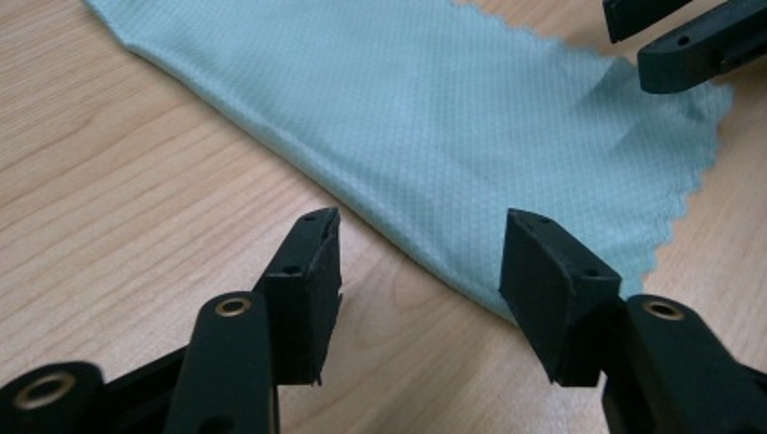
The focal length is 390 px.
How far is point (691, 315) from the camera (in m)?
0.063
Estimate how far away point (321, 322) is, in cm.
7.8
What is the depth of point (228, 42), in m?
0.168
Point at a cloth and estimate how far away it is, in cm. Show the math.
Pixel: (451, 120)
Edge pixels: (120, 41), (671, 221)
Size in the image = sqrt((671 - 120)^2 + (221 - 41)^2) = 580 px
Real size ≈ 22.4 cm
Depth = focal length * real size / size in the image = 390 * 22.4 / 580 = 15.1 cm
